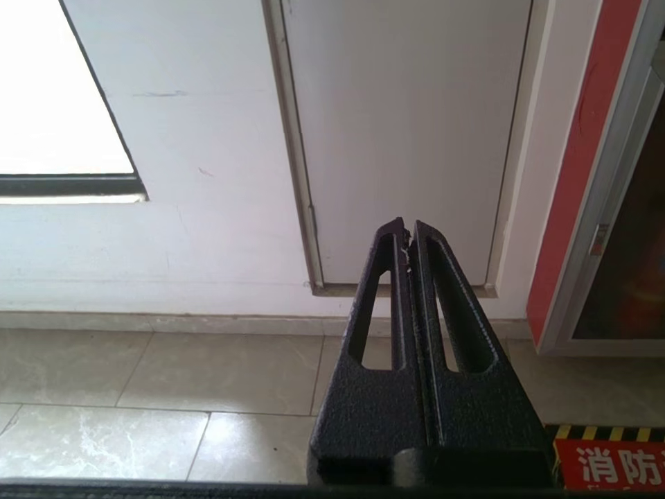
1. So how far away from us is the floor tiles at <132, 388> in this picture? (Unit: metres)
1.467
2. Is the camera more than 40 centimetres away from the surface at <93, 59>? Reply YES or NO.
YES
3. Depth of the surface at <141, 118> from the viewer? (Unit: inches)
43.7
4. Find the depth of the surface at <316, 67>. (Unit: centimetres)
99.8
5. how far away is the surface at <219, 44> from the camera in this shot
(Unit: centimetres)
97.2
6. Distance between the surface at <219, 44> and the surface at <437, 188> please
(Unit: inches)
23.8
